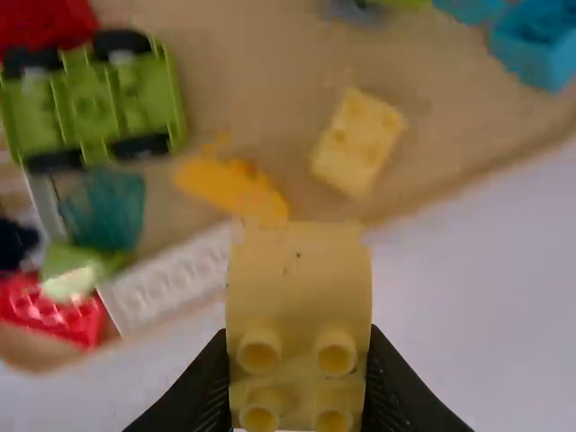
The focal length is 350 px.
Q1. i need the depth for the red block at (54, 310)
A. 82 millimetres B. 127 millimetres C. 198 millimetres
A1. C

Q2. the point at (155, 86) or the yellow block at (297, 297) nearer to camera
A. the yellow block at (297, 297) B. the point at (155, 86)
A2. A

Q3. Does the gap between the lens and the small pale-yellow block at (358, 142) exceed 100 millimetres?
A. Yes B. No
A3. A

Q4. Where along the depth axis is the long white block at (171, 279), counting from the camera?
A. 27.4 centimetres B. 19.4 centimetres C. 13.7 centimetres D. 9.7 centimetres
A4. B

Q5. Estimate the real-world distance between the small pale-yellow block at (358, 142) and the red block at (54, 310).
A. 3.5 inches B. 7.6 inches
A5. B

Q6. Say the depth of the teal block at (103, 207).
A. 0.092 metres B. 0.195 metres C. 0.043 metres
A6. B

